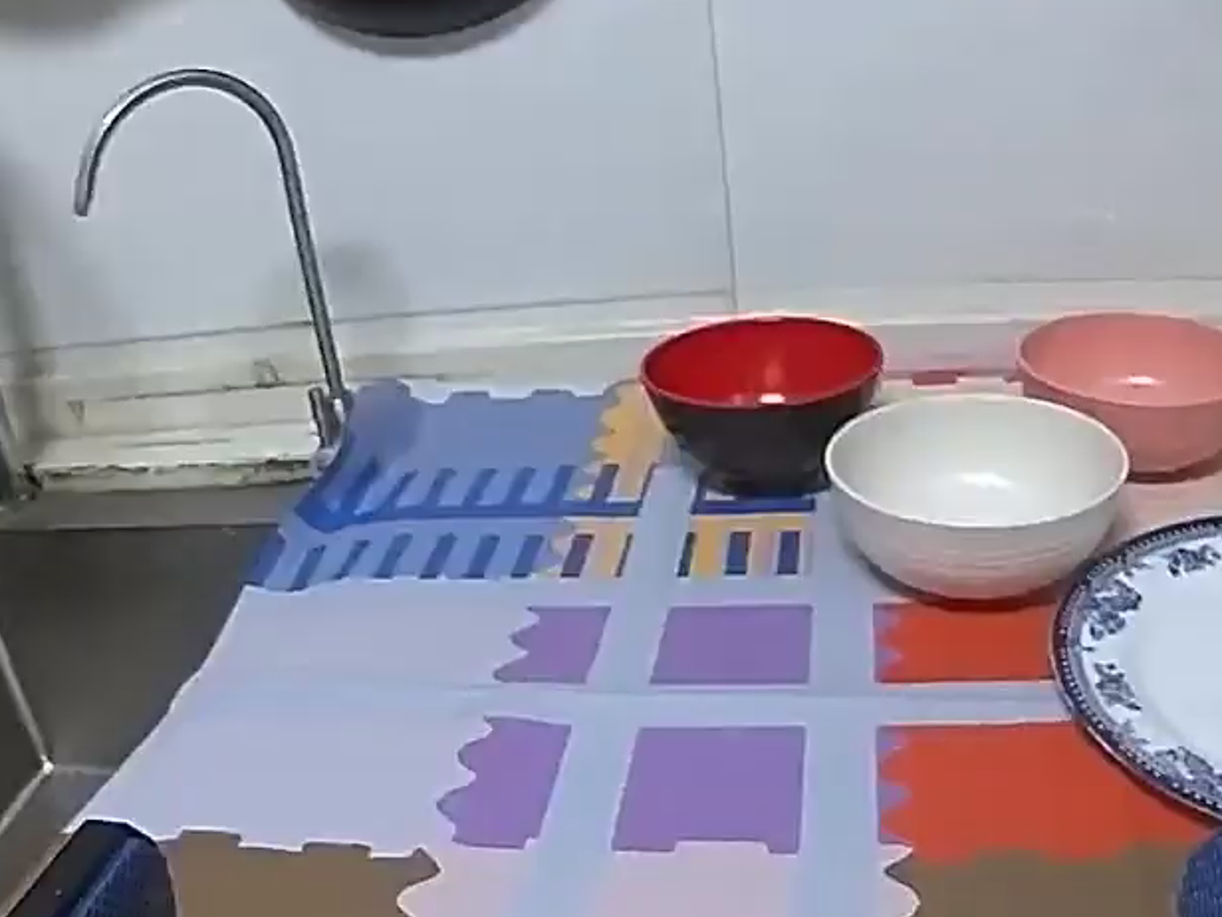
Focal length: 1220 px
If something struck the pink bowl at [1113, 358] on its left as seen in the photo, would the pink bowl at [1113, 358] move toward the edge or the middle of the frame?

the edge

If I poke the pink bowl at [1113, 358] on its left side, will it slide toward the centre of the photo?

no

